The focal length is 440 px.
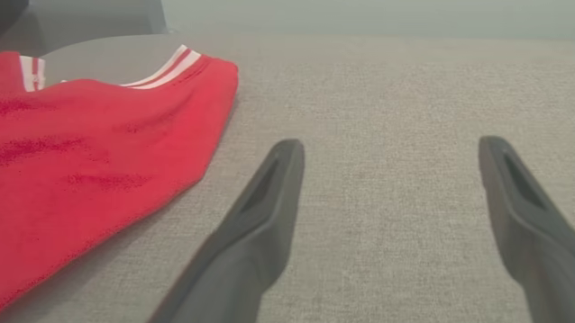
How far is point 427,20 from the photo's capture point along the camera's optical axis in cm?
72.8

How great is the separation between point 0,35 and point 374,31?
1325mm

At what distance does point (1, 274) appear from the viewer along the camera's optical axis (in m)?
0.227

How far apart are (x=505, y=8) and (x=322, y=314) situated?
669mm

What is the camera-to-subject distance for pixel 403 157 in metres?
0.287

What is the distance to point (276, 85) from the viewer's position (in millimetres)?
376

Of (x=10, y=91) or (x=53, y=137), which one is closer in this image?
(x=53, y=137)

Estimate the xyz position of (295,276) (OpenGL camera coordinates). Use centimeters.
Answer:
(0.5, -5.5, -23.4)

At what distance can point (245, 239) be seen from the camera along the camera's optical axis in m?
0.082

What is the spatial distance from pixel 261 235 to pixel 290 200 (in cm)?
1.2

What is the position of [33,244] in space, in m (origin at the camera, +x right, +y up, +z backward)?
(-0.110, -0.035, -0.235)

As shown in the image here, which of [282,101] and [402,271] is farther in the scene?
[282,101]

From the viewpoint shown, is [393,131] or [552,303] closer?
[552,303]

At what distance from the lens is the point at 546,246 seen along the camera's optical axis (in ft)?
0.220

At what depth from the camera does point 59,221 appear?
242mm

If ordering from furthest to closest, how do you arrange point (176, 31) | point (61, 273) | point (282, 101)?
point (176, 31)
point (282, 101)
point (61, 273)

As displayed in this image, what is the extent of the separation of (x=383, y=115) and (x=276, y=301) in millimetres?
156

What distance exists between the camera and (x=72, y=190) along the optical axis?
0.250 meters

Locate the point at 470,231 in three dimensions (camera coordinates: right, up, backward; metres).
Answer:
(0.097, -0.039, -0.236)

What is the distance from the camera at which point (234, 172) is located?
29.4 cm

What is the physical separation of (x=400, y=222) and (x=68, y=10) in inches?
74.34

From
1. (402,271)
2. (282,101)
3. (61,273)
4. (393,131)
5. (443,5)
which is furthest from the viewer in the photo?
(443,5)

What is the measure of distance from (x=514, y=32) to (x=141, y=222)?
0.684m
